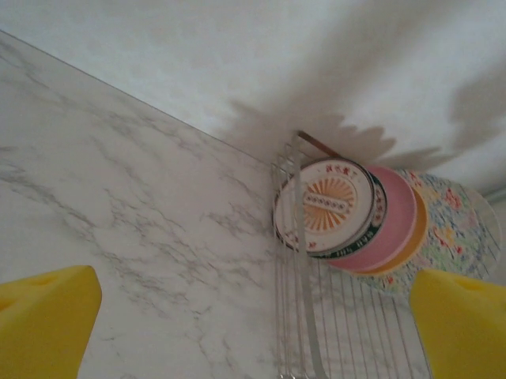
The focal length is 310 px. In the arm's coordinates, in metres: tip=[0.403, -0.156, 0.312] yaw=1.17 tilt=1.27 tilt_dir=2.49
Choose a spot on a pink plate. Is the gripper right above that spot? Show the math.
Pink plate: pixel (392, 237)
Where the gripper would land: (54, 377)
Gap right in the image ~ 0.366 m
Gap up in the image ~ 0.201 m
Image right, in the arm's axes = (cos(yaw), sin(yaw)) = (cos(1.17), sin(1.17)) = (0.390, 0.921)
Image up, in the arm's axes = (-sin(yaw), cos(yaw)) = (-0.921, 0.390)
Move = gap right * image right + gap up * image up = 0.366 * (0.390, 0.921) + 0.201 * (-0.921, 0.390) = (-0.042, 0.415) m
New position = tip + move = (0.403, -0.156) + (-0.042, 0.415) = (0.361, 0.259) m
Length of the move = sqrt((-0.042)**2 + 0.415**2) = 0.417 m
Lined up (within 0.02 m)? 0.417 >= 0.02, so no
